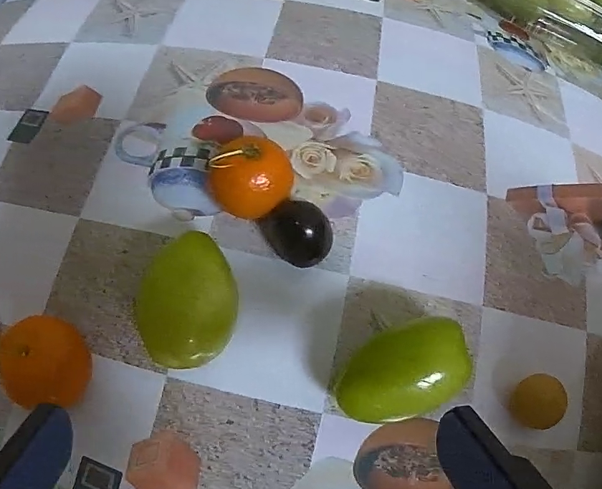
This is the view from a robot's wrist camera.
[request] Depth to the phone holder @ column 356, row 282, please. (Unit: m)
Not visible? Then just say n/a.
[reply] n/a
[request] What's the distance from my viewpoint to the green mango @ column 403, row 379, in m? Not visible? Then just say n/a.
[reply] 0.150 m
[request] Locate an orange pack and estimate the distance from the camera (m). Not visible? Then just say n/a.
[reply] n/a
